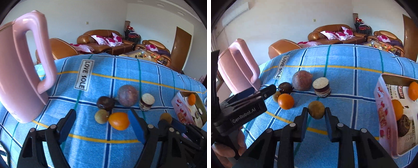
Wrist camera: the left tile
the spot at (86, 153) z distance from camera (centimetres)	9.3
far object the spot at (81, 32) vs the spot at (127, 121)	spot at (81, 32)
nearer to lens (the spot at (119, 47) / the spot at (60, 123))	spot at (60, 123)
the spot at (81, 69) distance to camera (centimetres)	21.7
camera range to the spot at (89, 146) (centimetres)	10.5
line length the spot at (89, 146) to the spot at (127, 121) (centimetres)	7.9
